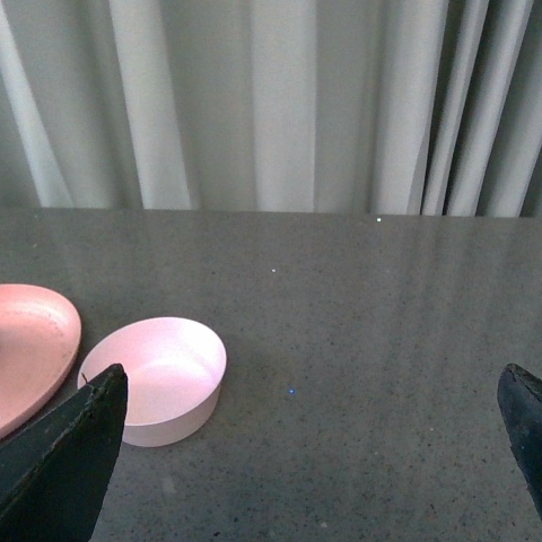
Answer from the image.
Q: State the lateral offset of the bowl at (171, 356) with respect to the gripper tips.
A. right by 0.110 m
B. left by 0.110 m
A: B
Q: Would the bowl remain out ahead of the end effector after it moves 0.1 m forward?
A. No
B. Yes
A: B
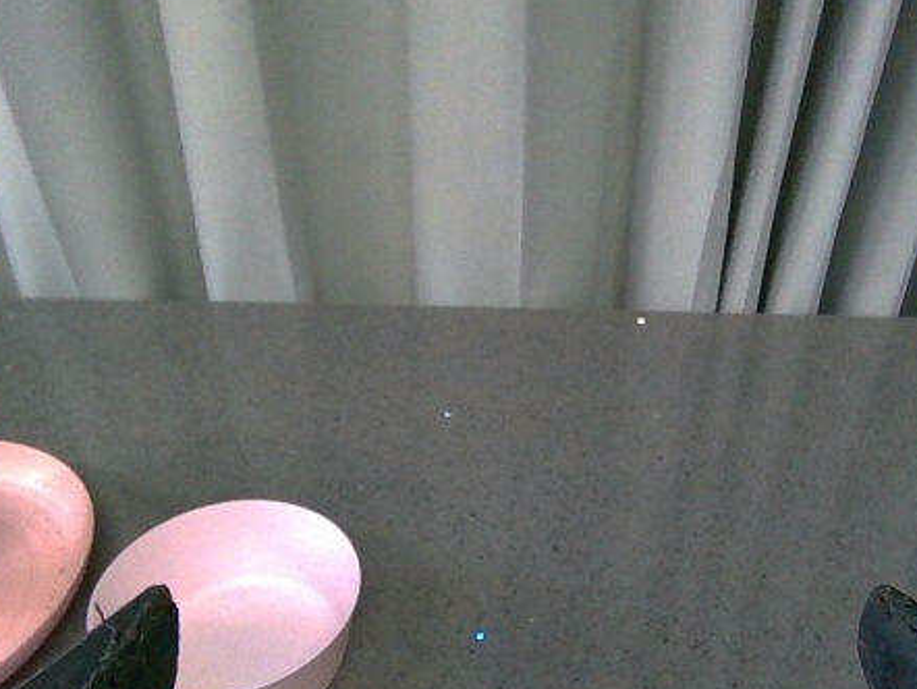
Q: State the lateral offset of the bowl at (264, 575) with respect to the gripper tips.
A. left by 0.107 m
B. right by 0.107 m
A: A
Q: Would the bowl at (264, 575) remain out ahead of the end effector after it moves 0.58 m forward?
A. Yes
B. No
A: B
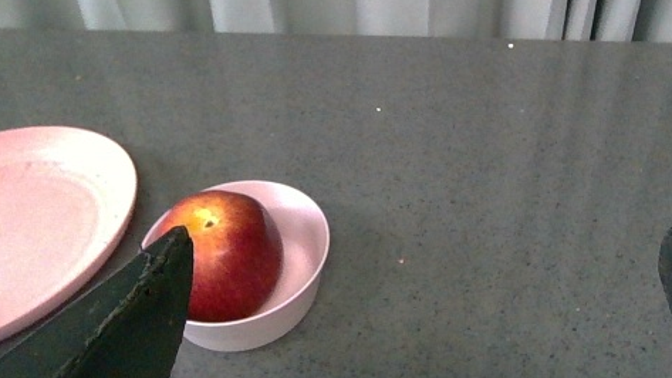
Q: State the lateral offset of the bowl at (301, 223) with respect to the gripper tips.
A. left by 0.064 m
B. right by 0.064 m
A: A
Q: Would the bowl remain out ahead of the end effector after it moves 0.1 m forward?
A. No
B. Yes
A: B
